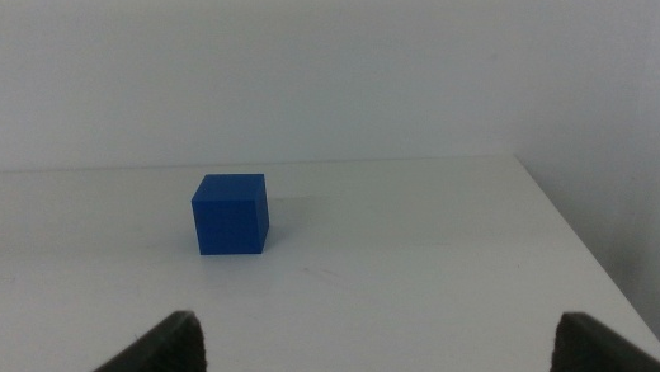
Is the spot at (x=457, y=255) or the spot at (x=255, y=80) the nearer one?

spot at (x=457, y=255)

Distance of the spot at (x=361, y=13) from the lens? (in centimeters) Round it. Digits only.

59

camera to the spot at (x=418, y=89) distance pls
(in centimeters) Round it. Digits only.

62

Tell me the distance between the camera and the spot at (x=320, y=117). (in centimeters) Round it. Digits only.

64

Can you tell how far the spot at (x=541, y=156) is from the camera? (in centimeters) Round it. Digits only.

65

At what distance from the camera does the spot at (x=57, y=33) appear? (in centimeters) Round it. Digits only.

60

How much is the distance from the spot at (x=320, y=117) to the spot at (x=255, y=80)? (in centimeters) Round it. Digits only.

8

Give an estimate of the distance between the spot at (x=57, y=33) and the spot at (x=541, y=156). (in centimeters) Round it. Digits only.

54

